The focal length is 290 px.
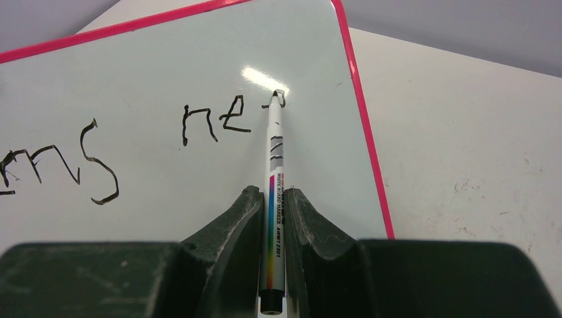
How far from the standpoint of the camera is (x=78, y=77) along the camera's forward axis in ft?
0.59

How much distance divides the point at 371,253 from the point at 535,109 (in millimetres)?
498

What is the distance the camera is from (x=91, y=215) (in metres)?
0.19

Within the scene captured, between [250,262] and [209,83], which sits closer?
[250,262]

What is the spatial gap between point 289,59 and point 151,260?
7.17 inches

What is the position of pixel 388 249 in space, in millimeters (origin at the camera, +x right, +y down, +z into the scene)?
(12, 10, 32)

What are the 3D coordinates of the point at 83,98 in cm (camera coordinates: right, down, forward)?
(-12.5, -3.9, 18.3)

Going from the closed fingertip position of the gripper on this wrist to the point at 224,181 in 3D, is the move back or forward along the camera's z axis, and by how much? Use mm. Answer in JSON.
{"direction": "forward", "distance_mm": 50}

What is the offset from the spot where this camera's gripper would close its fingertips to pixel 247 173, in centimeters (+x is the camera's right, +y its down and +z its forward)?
(-1.9, -0.8, 5.1)

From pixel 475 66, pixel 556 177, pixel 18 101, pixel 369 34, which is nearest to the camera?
pixel 18 101

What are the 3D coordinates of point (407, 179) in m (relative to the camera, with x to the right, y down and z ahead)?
(0.158, 0.026, 0.350)

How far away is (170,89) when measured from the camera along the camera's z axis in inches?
7.46

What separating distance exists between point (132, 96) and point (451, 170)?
35.3 centimetres

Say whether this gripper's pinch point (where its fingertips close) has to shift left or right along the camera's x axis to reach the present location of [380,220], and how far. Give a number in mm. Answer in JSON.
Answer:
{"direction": "right", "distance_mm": 75}

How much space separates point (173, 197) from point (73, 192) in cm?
6.6

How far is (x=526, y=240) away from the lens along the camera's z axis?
29.9 cm

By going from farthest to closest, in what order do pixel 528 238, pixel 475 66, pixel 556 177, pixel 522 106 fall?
pixel 475 66 → pixel 522 106 → pixel 556 177 → pixel 528 238

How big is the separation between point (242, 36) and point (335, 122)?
85 mm

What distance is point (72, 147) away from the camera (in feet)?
0.61

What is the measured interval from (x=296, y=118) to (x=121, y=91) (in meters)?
0.12

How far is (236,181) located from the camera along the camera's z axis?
7.88 inches

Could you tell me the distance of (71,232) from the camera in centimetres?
19.2

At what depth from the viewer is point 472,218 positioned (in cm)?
31.7

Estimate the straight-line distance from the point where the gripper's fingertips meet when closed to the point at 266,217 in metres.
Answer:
0.02

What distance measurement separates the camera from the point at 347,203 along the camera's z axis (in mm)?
201

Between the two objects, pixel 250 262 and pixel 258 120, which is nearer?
pixel 250 262

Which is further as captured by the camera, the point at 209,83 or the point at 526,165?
the point at 526,165
